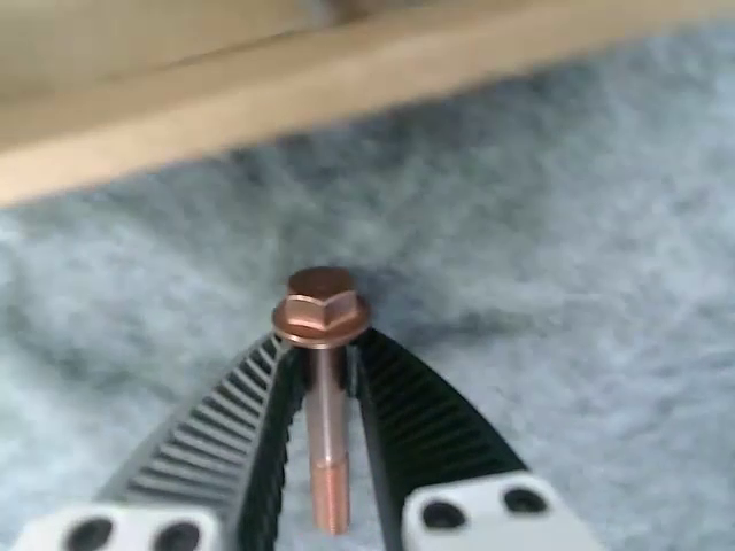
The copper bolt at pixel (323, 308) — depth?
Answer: It's about 105 mm away.
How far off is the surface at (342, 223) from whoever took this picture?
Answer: The camera is 105 mm from the surface at (342, 223).
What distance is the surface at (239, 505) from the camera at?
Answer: Close to 75 mm.
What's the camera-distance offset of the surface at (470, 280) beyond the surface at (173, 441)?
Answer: 22 mm more distance.
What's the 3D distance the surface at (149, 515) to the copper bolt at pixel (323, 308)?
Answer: I get 48 mm.
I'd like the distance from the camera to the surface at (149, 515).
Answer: That's 70 mm.
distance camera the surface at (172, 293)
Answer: 114 mm or so.
